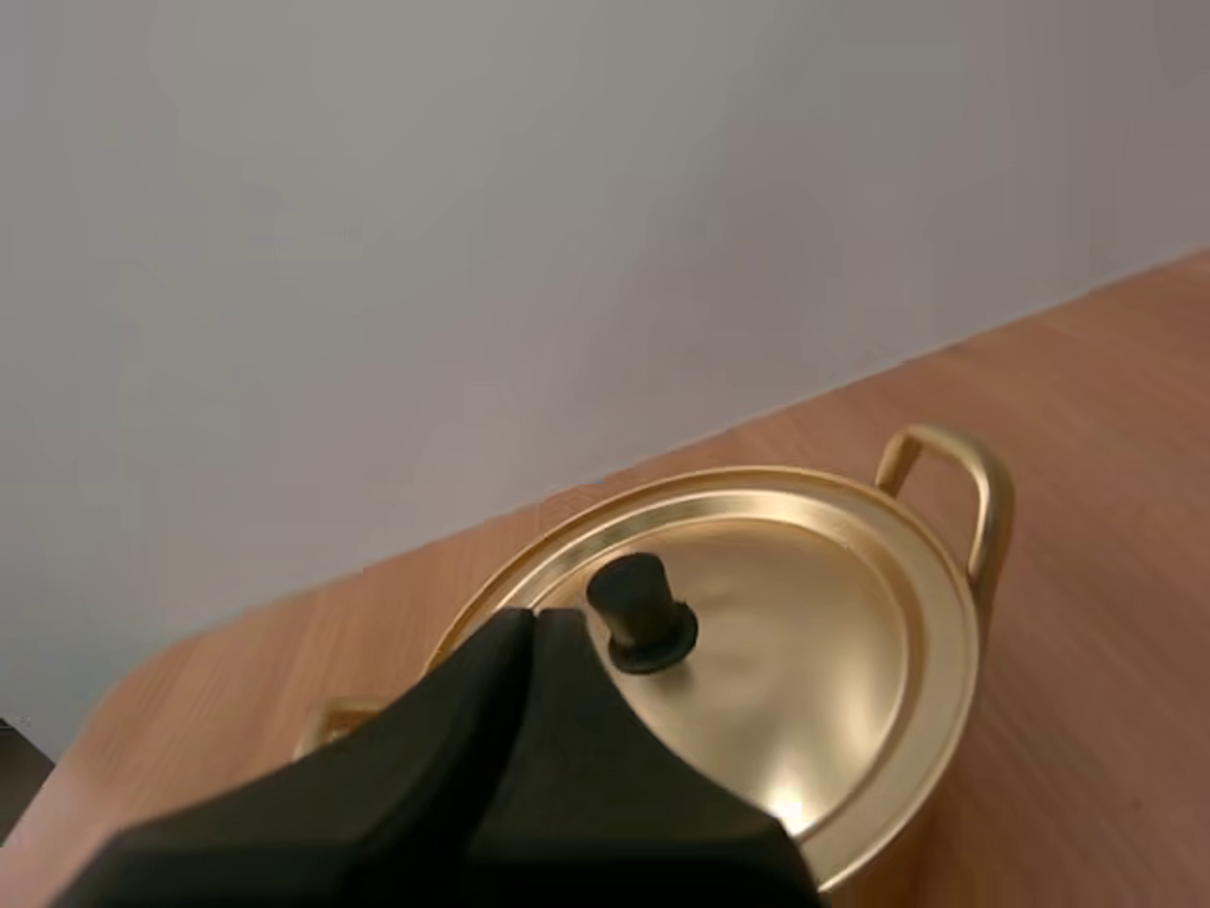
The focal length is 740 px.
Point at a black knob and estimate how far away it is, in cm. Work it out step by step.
Location: (653, 628)
Edge pixels: (614, 560), (667, 666)
Apparent span = √((667 - 614)² + (666 - 560)²) = 119 px
Real span ≈ 3.3 cm
Distance = focal length · real span / apparent span = 740 · 3.3 / 119 = 20.5 cm
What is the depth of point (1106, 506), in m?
0.28
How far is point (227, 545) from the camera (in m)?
0.45
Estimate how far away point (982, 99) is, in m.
0.37
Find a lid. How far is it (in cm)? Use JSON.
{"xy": [813, 685], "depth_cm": 18.9}
